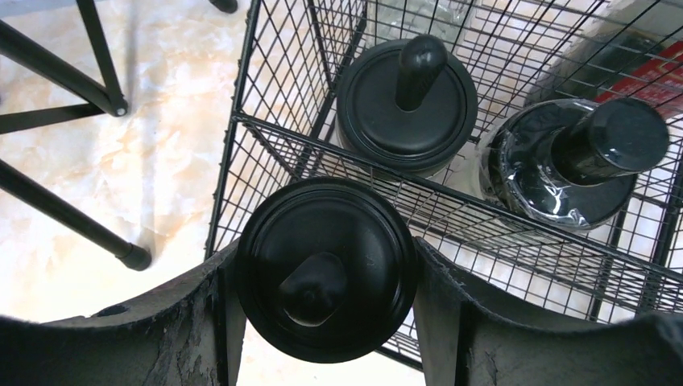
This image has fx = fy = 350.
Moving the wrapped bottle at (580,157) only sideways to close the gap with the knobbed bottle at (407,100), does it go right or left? left
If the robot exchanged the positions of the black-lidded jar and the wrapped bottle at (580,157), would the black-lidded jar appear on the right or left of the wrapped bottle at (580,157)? right
